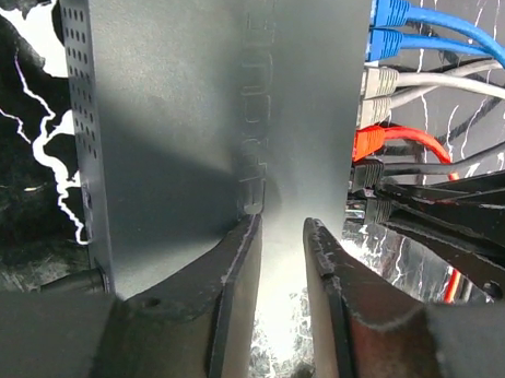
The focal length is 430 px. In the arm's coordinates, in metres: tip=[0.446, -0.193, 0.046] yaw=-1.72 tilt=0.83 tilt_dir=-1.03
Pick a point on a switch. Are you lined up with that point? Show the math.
Switch: at (219, 71)
Going straight down, the gripper lands at: (266, 219)
Gap right in the image ≈ -0.018 m
Gap up in the image ≈ 0.055 m
Image right, in the arm's axes = (cos(yaw), sin(yaw)) = (cos(-1.72), sin(-1.72)) = (-0.149, -0.989)
Image up, in the arm's axes = (-sin(yaw), cos(yaw)) = (0.989, -0.149)
Move = gap right · image right + gap up · image up = -0.018 · (-0.149, -0.989) + 0.055 · (0.989, -0.149) = (0.057, 0.010) m
Target = tip + move = (0.446, -0.193) + (0.057, 0.010) = (0.503, -0.183) m
Length of the move = √(0.057² + 0.010²) = 0.058 m
Lined up (within 0.02 m)? 0.058 ≥ 0.02, so no
